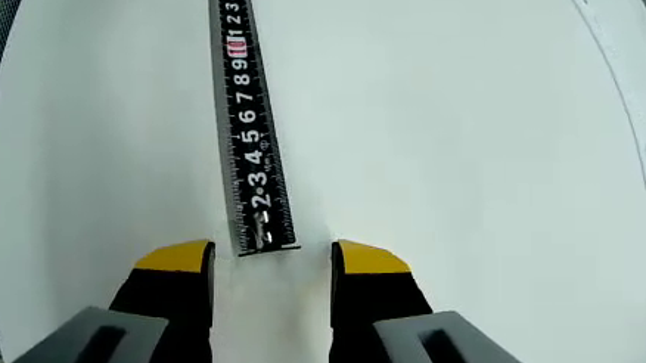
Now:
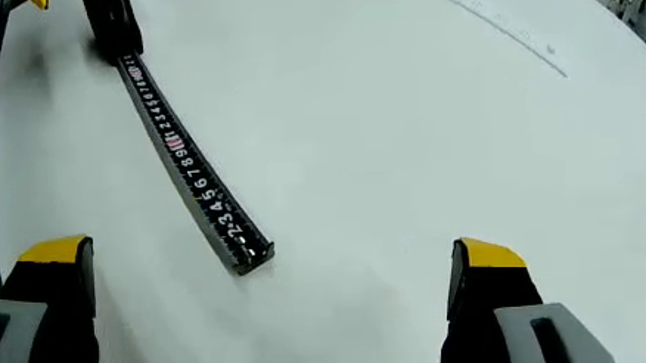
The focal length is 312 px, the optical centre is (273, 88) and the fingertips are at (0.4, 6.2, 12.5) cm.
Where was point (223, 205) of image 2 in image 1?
[262, 160]
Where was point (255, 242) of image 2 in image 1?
[279, 229]
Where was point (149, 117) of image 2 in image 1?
[218, 1]
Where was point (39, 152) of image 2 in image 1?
[85, 1]
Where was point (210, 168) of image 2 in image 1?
[266, 102]
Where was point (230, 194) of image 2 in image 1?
[277, 148]
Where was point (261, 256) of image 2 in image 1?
[278, 246]
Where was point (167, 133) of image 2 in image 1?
[232, 31]
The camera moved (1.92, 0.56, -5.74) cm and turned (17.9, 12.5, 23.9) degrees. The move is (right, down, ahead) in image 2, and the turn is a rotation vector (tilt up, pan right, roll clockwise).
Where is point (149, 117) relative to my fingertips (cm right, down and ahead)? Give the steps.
In image 1: (218, 1)
Lens distortion: too large to triangulate
Depth ≈ 22.6 cm
Right of the camera ≈ -9.5 cm
Down from the camera ≈ 2.2 cm
From the fingertips = (right, down, depth) - fingertips = (-9.5, 2.2, 22.6) - (0.4, 6.2, 12.5) = (-9.9, -4.0, 10.1) cm
Between the fingers? no
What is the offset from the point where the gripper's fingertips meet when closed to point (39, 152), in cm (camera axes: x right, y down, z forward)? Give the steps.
In image 1: (85, 1)
Lens distortion: too large to triangulate
Depth ≈ 21.4 cm
Right of the camera ≈ -20.6 cm
Down from the camera ≈ 5.7 cm
From the fingertips = (right, down, depth) - fingertips = (-20.6, 5.7, 21.4) - (0.4, 6.2, 12.5) = (-21.0, -0.5, 8.9) cm
Between the fingers? no
